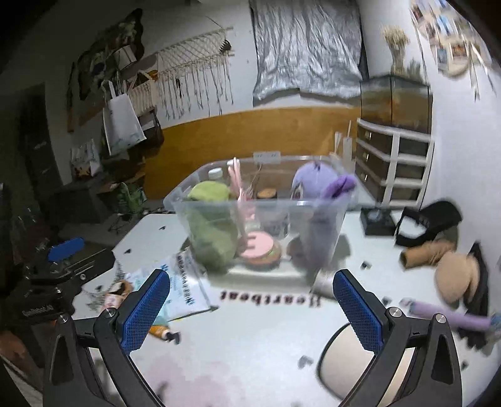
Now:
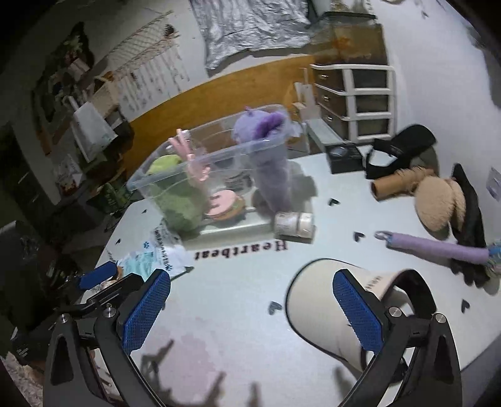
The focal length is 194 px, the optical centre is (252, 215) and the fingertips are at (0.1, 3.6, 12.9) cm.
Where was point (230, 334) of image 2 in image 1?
[254, 382]
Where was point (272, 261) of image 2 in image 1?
[305, 316]
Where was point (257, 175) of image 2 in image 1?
[307, 230]
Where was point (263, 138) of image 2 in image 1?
[332, 199]
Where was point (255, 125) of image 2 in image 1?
[328, 185]
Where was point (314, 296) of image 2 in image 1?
[352, 359]
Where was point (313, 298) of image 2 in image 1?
[350, 361]
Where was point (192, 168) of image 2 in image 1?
[242, 206]
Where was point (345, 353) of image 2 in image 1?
out of view
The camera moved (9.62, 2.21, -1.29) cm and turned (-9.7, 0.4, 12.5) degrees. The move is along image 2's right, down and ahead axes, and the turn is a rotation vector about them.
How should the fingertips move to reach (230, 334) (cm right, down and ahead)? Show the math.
Same point in image 1: (254, 382)
Lens distortion: too large to triangulate
Estimated depth ~ 28.6 cm
Right of the camera ~ -3.8 cm
Down from the camera ~ 20.3 cm
From the fingertips = (right, down, depth) - fingertips = (-3.8, 20.3, 28.6) - (0.1, 3.6, 12.9) = (-3.9, 16.7, 15.7) cm
Between the fingers? no
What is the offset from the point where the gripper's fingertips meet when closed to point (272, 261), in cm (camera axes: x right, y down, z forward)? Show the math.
Same point in image 1: (305, 316)
Lens distortion: too large to triangulate
Estimated depth ~ 37.2 cm
Right of the camera ~ 3.9 cm
Down from the camera ~ 9.0 cm
From the fingertips = (right, down, depth) - fingertips = (3.9, 9.0, 37.2) - (0.1, 3.6, 12.9) = (3.8, 5.4, 24.3) cm
Between the fingers? no
